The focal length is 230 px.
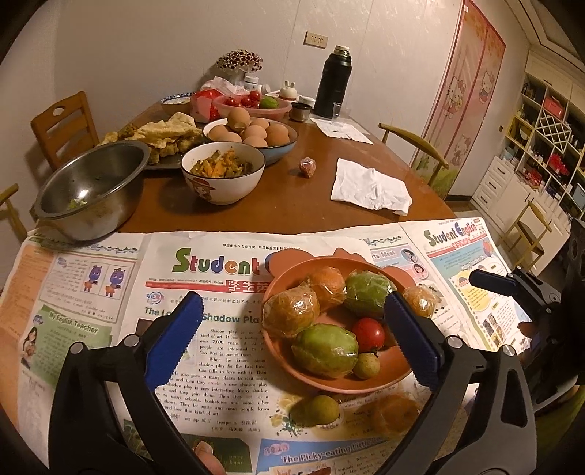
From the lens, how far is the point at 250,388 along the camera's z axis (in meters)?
0.14

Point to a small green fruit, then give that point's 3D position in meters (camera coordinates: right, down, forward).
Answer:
[320,409], at (0.020, 0.124, 0.122)

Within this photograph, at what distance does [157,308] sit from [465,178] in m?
2.95

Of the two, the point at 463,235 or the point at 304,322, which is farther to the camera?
the point at 463,235

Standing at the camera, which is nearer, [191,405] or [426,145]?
[191,405]

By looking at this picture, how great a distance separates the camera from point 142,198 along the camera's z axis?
0.923ft

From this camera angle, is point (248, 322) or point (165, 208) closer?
point (248, 322)

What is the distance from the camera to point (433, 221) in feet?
1.15

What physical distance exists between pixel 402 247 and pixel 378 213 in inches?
2.96

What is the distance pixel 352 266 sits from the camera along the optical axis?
23.0 cm

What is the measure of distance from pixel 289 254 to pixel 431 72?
168.5cm

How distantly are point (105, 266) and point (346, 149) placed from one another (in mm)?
564

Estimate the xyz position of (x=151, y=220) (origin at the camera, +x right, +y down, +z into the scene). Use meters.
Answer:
(-0.185, -0.017, 0.255)

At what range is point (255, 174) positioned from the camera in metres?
0.27

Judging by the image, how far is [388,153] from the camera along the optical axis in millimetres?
608

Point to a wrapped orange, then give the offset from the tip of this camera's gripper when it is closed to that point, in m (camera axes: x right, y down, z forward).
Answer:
(396, 413), offset (0.079, 0.102, -0.014)

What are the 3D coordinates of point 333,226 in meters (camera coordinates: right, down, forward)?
(0.058, -0.010, 0.308)

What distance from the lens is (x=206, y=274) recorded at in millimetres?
209

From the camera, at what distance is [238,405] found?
0.13 m
